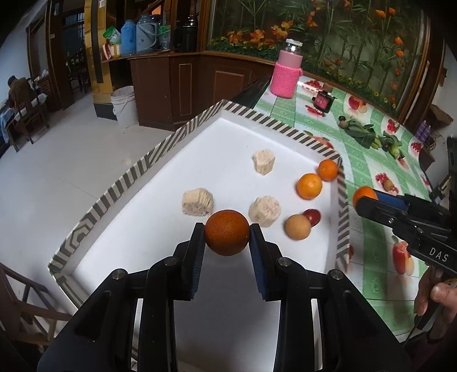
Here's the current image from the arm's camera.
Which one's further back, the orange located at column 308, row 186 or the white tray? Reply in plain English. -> Out of the orange located at column 308, row 186 and the white tray, the one further from the camera is the orange.
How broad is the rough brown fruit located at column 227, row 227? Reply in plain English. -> The real width of the rough brown fruit located at column 227, row 227 is roughly 2.9 centimeters.
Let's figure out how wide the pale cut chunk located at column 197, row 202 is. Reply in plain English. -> To fit around the pale cut chunk located at column 197, row 202, the fingers should spread 3.0 centimeters.
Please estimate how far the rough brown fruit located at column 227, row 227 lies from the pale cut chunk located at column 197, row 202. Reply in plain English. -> The pale cut chunk located at column 197, row 202 lies at a distance from the rough brown fruit located at column 227, row 227 of about 5.7 centimeters.
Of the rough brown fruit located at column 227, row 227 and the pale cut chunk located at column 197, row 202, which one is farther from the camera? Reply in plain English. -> Of the two, the pale cut chunk located at column 197, row 202 and the rough brown fruit located at column 227, row 227, the farther is the pale cut chunk.
